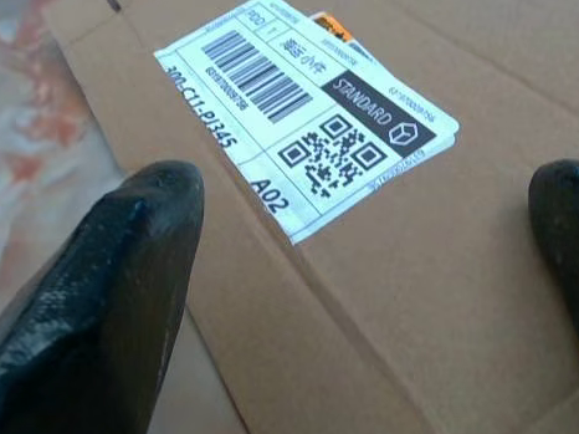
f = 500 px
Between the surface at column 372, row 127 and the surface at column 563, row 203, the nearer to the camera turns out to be the surface at column 563, row 203.
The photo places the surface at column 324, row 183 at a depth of 12.2 cm.
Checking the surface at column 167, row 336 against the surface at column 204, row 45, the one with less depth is the surface at column 167, row 336.
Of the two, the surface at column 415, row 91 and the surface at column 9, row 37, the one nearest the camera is the surface at column 415, row 91.
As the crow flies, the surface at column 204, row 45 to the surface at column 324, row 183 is 8.2 cm.
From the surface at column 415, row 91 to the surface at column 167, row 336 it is 9.2 cm.
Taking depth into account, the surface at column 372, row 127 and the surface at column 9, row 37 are 18.9 cm apart.
